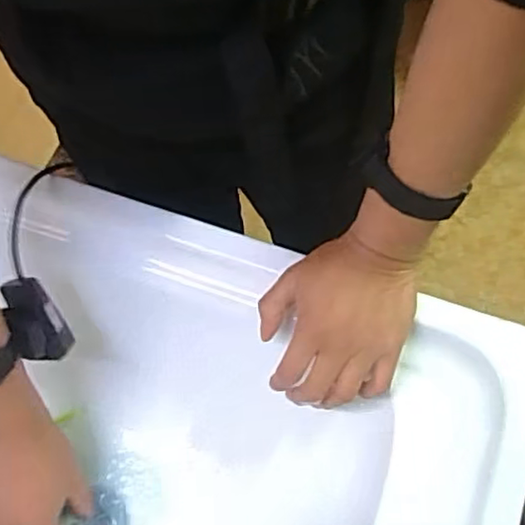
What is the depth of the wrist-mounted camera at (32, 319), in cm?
51.0
